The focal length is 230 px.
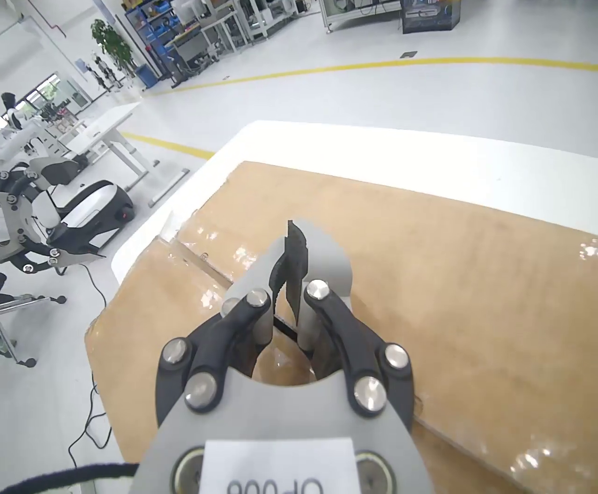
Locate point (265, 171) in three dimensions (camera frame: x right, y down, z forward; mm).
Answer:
(-25, -67, 226)

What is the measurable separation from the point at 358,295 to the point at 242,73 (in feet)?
12.73

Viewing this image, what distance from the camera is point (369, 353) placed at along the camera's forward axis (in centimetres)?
6.5

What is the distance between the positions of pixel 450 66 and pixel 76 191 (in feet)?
14.34

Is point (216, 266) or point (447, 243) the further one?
point (216, 266)

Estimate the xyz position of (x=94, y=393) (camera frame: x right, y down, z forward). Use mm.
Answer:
(-998, 797, 1075)

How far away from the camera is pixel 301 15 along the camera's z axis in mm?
3890

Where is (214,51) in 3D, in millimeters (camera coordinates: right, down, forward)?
(-1439, -3610, 4154)

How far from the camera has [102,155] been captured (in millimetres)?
3456

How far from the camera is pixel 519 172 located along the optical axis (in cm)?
28.8

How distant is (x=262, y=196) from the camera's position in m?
0.21

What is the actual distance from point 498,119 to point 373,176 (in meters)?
1.31

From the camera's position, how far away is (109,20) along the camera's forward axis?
4376mm

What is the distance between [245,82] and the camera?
2.83 m

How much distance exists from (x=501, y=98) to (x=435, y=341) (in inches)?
70.01

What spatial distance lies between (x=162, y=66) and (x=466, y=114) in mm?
6091

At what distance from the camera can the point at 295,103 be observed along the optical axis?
2.00 metres

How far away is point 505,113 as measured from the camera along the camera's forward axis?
3.565ft

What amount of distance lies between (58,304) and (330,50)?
3526 mm

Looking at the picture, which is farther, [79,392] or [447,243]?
[79,392]

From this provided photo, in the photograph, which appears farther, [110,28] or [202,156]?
[110,28]

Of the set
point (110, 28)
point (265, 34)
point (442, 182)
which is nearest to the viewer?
point (442, 182)

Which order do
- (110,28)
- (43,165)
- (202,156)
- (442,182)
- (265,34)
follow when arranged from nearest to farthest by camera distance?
(43,165), (442,182), (202,156), (265,34), (110,28)
